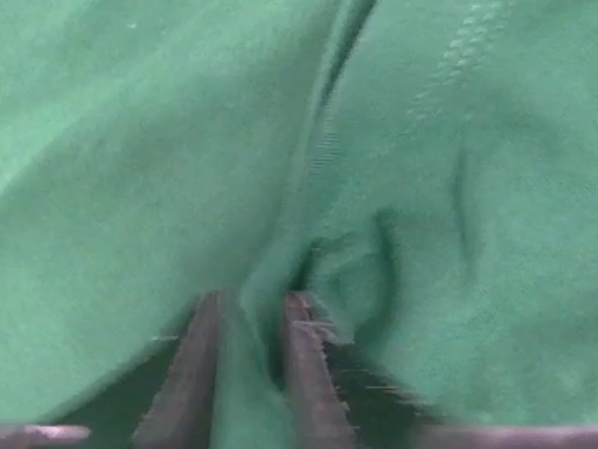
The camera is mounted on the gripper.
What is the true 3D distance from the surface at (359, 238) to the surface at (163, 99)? 5.5 centimeters.
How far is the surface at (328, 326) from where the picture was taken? 12.3 centimeters.
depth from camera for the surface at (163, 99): 15.7 centimeters.
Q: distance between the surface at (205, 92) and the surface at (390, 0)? 4.7 centimeters.
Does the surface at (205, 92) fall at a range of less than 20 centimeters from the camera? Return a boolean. True
